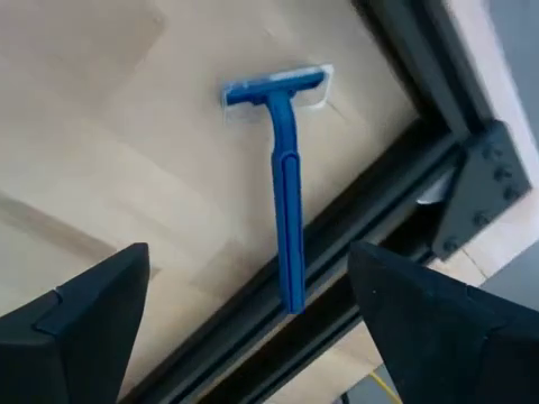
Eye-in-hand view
hand-frame displacement to the blue razor at (283, 168):
right: 1.2 centimeters / up: 1.8 centimeters / forward: 4.0 centimeters
